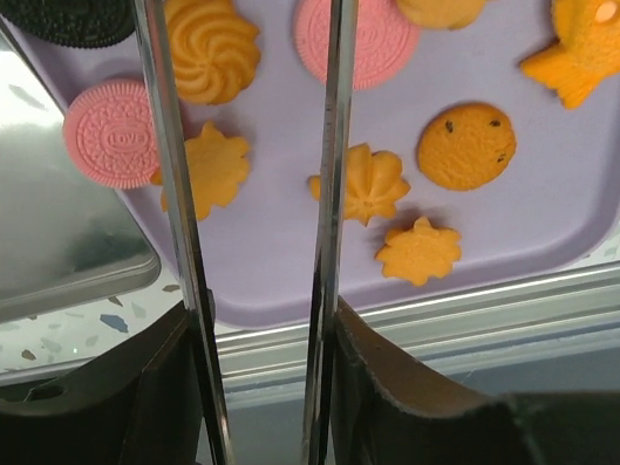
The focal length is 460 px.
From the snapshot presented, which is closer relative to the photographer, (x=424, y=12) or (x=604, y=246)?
(x=424, y=12)

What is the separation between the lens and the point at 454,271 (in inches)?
10.10

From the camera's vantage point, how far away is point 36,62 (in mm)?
152

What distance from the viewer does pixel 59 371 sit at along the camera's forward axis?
311 millimetres

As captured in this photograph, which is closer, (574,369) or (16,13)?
(16,13)

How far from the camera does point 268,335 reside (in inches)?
11.60

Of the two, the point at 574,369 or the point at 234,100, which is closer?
the point at 234,100

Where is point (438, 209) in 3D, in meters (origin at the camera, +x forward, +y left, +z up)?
(0.227, -0.063, 0.012)

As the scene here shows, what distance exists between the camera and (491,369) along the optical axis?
0.340 metres

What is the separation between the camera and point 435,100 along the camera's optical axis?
186 millimetres

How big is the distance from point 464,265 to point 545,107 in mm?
96

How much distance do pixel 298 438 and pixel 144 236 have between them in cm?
27.1

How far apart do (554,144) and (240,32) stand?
145 millimetres

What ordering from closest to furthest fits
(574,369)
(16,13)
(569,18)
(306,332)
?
(16,13), (569,18), (306,332), (574,369)

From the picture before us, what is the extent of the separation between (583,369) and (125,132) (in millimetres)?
355

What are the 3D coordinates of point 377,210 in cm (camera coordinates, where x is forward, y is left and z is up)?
(20.9, -3.1, 1.0)

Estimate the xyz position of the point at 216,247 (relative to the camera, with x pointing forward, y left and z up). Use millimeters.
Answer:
(234, 48, -8)

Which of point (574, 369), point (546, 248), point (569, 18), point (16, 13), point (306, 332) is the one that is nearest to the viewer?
point (16, 13)

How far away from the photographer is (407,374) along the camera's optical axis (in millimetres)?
83

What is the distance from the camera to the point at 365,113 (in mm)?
187

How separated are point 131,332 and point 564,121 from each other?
26.3 cm

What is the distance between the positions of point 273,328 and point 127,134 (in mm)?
163

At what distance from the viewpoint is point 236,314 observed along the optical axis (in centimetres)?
26.6
